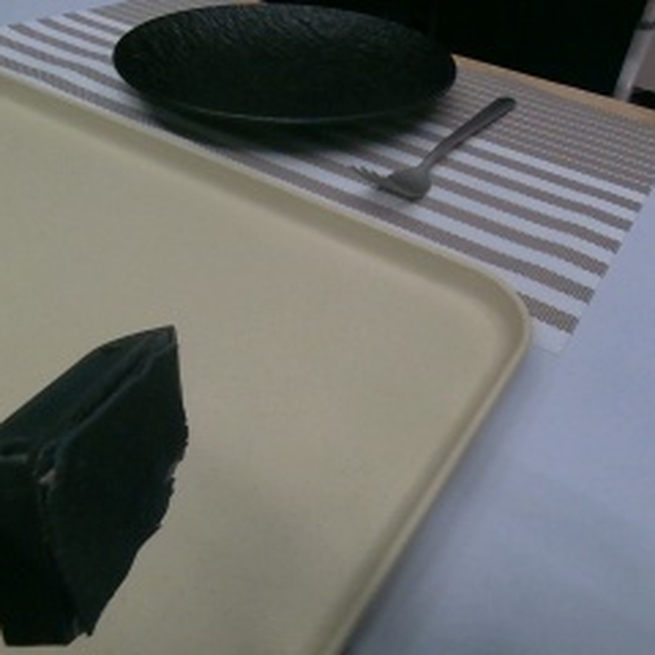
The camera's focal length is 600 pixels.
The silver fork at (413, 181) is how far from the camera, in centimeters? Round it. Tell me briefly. Close to 30 centimetres.
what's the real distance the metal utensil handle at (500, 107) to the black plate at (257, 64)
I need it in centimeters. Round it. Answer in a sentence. My estimate is 16 centimetres.
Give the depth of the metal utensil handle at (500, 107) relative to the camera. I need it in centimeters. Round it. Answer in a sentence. It's 38 centimetres away.
